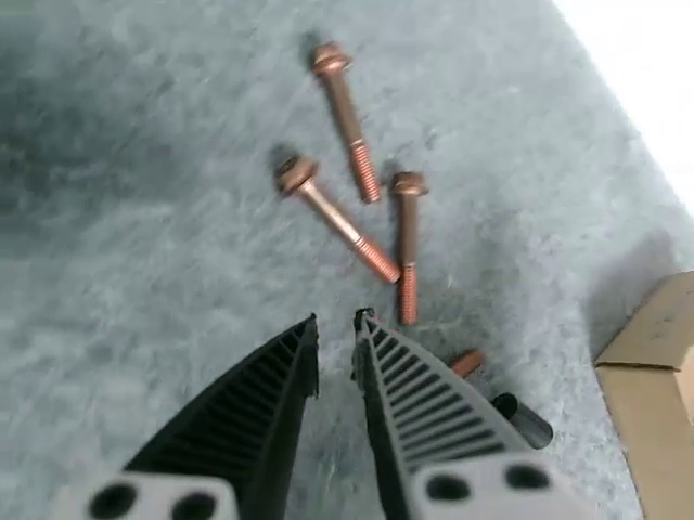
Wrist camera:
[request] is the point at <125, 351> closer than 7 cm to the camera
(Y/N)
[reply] N
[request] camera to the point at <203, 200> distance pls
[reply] 18.8 cm
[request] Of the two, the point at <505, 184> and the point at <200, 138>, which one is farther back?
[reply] the point at <505, 184>
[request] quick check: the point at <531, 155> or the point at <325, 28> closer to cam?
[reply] the point at <325, 28>
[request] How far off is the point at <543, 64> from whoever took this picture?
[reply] 35.1 cm
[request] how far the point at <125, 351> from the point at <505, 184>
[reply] 23.3 cm
